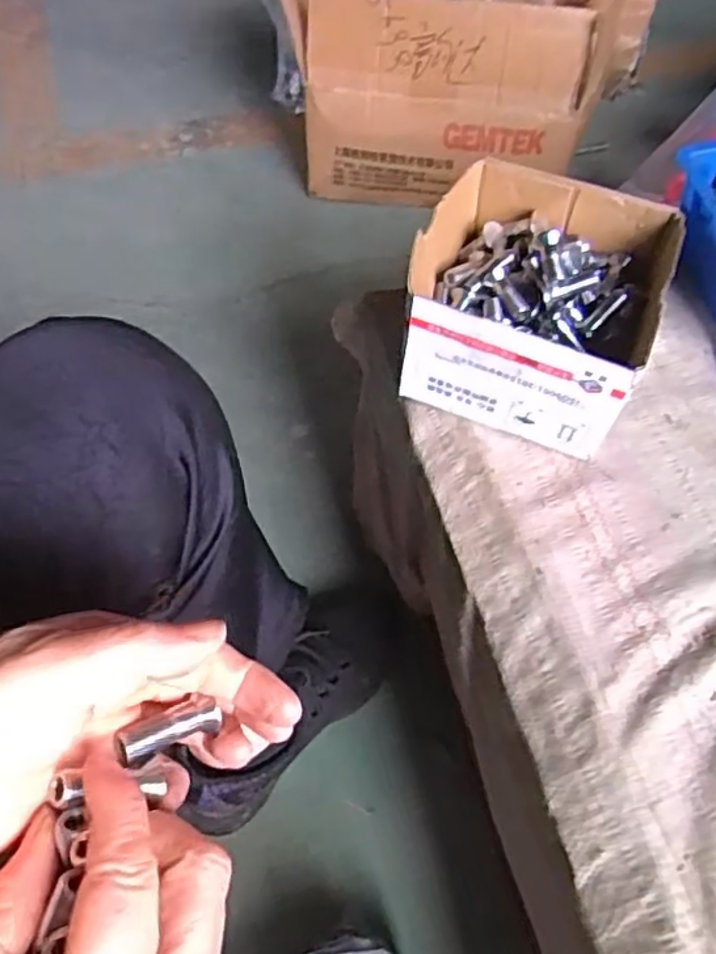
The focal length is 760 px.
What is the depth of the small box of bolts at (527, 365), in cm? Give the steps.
Edge pixels: (568, 178), (495, 430)
Physical size ~ 16.4 cm
Size in pixels = sqrt((568 - 495)**2 + (430 - 178)**2) = 262 px
Distance from the camera = focal length * physical size / size in pixels = 760 * 16.4 / 262 = 47.6 cm
